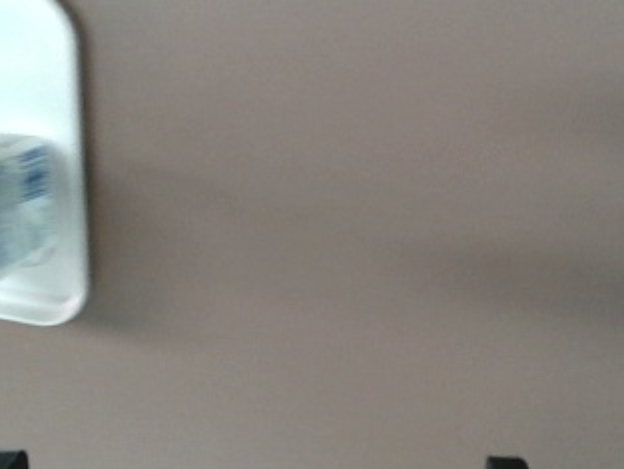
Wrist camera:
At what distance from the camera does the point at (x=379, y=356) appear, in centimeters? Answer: Approx. 47.4 centimeters
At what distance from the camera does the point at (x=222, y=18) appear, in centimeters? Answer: Approx. 42.1 centimeters
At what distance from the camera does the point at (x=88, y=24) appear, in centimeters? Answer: Approx. 44.0 centimeters
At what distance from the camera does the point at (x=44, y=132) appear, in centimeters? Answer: Approx. 46.9 centimeters
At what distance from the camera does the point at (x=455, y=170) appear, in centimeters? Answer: Approx. 42.1 centimeters
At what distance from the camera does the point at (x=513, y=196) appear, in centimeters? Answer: Approx. 41.9 centimeters
